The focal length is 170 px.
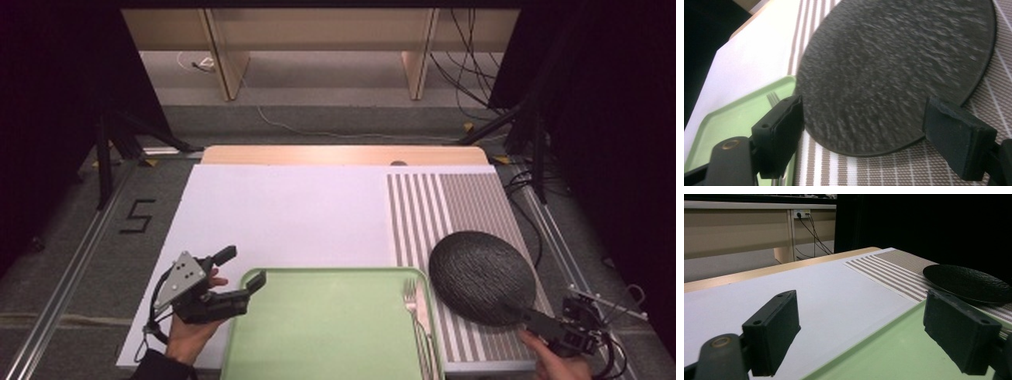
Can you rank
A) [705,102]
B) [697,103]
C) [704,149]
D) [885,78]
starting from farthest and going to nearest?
[697,103] > [705,102] > [704,149] > [885,78]

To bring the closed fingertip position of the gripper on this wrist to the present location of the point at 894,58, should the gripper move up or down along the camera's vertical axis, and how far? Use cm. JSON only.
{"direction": "up", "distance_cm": 4.0}

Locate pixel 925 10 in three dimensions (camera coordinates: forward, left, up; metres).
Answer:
(0.157, -0.073, 0.078)

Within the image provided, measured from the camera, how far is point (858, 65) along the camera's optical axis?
0.625 feet

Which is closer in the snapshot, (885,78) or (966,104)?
(966,104)

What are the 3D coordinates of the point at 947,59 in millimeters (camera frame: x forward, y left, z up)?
(127, -76, 26)

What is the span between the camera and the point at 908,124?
0.415 feet

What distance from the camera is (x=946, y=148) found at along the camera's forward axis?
7.4cm

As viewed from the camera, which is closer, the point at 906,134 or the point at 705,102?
the point at 906,134

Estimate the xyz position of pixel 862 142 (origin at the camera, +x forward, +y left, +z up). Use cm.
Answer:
(14.2, -1.2, -4.2)

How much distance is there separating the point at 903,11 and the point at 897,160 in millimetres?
147

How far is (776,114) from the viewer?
0.076 m

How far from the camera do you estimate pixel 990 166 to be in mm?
61

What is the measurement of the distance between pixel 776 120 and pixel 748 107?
30.6cm

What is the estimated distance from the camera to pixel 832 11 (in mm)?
239

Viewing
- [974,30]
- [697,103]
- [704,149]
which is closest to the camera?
[974,30]

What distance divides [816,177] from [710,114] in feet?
1.291

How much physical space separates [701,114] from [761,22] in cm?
32.0

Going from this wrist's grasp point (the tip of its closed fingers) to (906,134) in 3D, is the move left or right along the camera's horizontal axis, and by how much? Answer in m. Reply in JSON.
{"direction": "right", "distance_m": 0.034}

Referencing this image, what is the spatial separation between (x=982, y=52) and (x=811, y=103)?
0.541 ft

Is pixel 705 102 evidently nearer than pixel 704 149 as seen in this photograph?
No

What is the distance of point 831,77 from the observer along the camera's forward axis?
205mm

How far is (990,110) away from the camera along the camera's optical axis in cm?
11.7

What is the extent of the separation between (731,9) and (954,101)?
1.566 m

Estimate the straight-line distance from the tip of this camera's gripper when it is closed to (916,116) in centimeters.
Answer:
4.6

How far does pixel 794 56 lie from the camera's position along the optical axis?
30.0cm

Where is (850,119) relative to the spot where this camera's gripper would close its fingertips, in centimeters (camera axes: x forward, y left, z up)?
(5.2, 0.6, -1.9)
